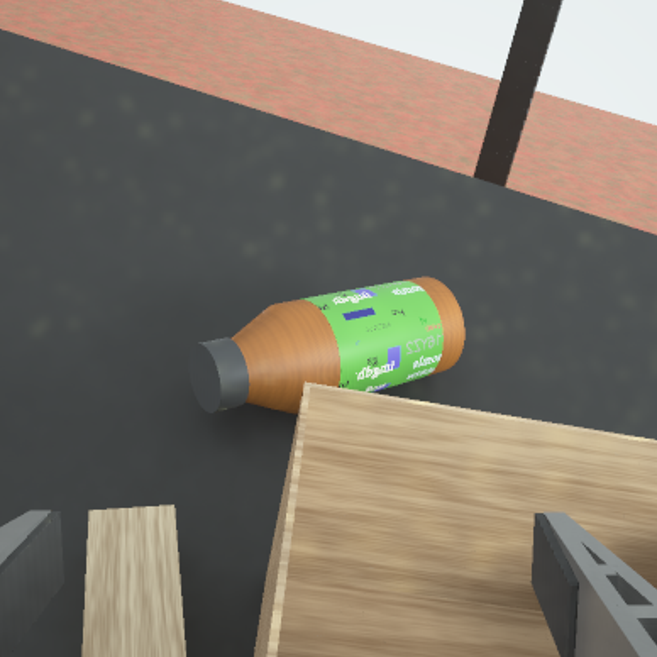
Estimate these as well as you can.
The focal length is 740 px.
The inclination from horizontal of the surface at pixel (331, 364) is 66°.
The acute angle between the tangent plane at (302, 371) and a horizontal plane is 69°.
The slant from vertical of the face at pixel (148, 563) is 90°.
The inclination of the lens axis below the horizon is 32°.
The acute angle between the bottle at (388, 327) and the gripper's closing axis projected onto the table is 37°.
